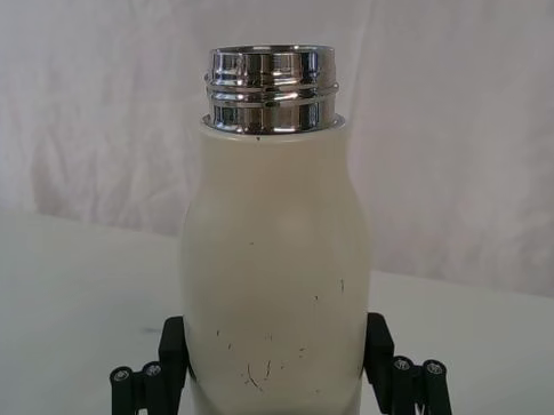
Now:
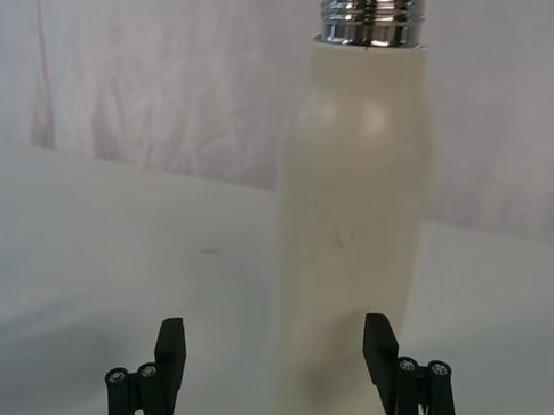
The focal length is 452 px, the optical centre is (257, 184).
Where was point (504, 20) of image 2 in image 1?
[460, 58]
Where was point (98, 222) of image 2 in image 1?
[27, 297]
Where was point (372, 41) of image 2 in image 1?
moved
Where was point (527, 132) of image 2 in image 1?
[492, 173]
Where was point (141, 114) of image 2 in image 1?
[84, 163]
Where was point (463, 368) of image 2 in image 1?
out of view
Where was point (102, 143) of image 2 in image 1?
[44, 194]
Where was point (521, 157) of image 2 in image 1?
[488, 200]
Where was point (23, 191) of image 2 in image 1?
out of view
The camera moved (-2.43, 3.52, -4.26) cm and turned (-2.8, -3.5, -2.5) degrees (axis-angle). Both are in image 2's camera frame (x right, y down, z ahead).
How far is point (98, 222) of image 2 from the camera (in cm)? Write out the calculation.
Same point in image 1: (27, 297)
Lens distortion: small
Without the rotation = (27, 297) rotated by (2.8, 3.5, 2.5) degrees = (59, 262)
Shift in y = 262 - 222 = 40 px
Pixels from centre = 262 - 184 = 78 px
Depth = (focal length * move down - pixels from centre * move ahead) / shift = (452 * 3.52 - 78 * (-4.26)) / 40 = (1591.04 - (-332.28)) / 40 = 1923.32 / 40 = 48.1 cm
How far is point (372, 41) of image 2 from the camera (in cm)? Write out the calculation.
Same point in image 1: it moved, so can't triangulate
Estimated depth ≈ 16.3 cm
